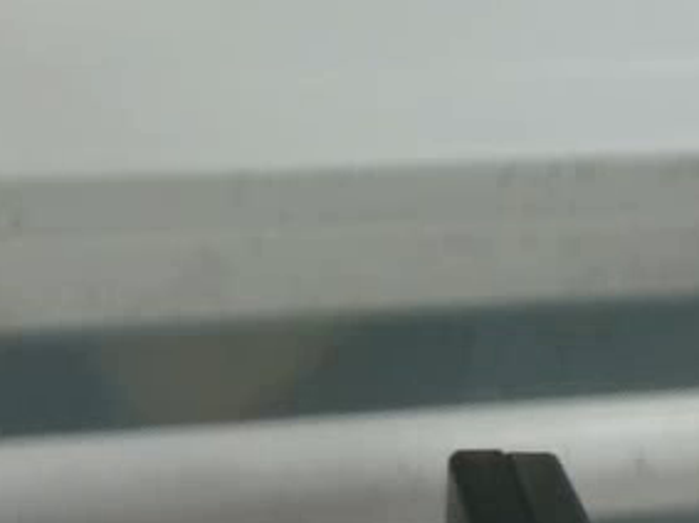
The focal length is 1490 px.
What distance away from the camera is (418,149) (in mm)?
267

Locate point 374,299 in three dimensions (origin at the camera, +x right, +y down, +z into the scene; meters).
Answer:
(0.005, 0.008, 0.296)

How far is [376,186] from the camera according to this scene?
0.882ft

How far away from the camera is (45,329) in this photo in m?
0.280

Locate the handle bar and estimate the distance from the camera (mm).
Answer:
(40, 506), 241 mm

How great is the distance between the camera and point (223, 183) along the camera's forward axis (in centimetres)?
25.9

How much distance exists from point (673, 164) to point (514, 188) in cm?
3.1

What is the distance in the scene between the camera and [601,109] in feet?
0.920

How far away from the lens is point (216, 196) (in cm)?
26.1

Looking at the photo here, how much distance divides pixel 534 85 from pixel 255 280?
6.4cm

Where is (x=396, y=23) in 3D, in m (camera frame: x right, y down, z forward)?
(0.009, -0.045, 0.279)

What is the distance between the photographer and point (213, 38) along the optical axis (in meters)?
0.269

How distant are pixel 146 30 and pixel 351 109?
3.9cm

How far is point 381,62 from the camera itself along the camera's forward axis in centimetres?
27.4

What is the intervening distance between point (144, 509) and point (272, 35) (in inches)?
3.50
